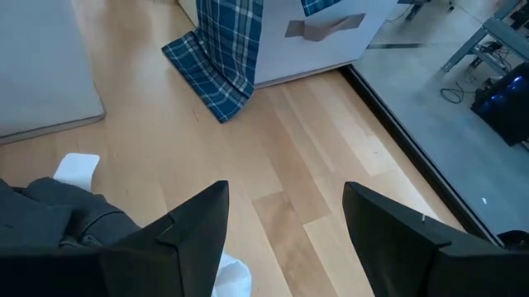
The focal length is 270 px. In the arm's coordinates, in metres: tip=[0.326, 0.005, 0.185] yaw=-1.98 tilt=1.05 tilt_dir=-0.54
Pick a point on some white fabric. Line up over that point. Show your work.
White fabric: pixel (234, 276)
Going straight down, the gripper lands at: (230, 287)
Error right in the picture ≈ 0.002 m
Error up in the picture ≈ 0.010 m
Picture right, in the arm's axes = (cos(yaw), sin(yaw)) = (cos(-1.98), sin(-1.98)) = (-0.398, -0.917)
Picture up, in the arm's axes = (-sin(yaw), cos(yaw)) = (0.917, -0.398)
Move = error right · picture right + error up · picture up = 0.002 · (-0.398, -0.917) + 0.010 · (0.917, -0.398) = (0.008, -0.006) m
Goal = tip + move = (0.326, 0.005) + (0.008, -0.006) = (0.334, -0.001) m
Distance to move = √(0.008² + (-0.006)²) = 0.010 m
Lined up before the move (within 0.02 m)? 0.010 < 0.02, so yes
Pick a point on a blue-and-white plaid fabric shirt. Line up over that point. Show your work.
Blue-and-white plaid fabric shirt: pixel (212, 54)
Going straight down, the gripper lands at: (230, 287)
Error right in the picture ≈ -0.059 m
Error up in the picture ≈ 0.297 m
Picture right, in the arm's axes = (cos(yaw), sin(yaw)) = (cos(-1.98), sin(-1.98)) = (-0.398, -0.917)
Picture up, in the arm's axes = (-sin(yaw), cos(yaw)) = (0.917, -0.398)
Move = error right · picture right + error up · picture up = -0.059 · (-0.398, -0.917) + 0.297 · (0.917, -0.398) = (0.296, -0.064) m
Goal = tip + move = (0.326, 0.005) + (0.296, -0.064) = (0.622, -0.059) m
Distance to move = √(0.296² + (-0.064)²) = 0.303 m
Lined up before the move (within 0.02 m)? 0.303 ≥ 0.02, so no
